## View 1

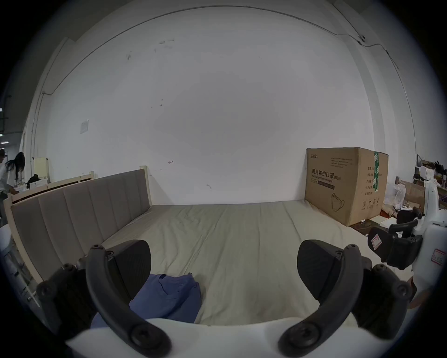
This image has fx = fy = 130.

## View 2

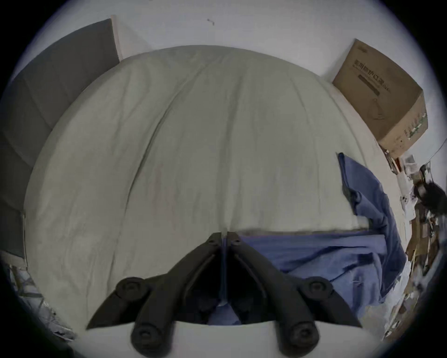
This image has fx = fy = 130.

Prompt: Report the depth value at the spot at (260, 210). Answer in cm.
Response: 14.1 cm or so.

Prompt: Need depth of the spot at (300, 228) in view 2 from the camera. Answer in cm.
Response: Estimated at 13.6 cm.

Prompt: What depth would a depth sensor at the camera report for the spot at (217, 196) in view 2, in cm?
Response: It's about 14.3 cm away.

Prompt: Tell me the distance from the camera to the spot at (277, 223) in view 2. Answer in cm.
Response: Around 13.7 cm.

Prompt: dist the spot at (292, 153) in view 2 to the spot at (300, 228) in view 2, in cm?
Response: I'd say 11.0 cm.

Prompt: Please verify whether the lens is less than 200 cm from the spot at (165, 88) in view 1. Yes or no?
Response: yes

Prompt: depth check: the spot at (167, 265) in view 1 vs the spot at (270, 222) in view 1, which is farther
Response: My answer is the spot at (270, 222) in view 1.

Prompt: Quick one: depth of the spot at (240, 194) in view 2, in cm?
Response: Roughly 14.6 cm from the viewpoint.

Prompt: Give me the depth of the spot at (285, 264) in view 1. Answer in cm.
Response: The spot at (285, 264) in view 1 sits about 41.8 cm away.

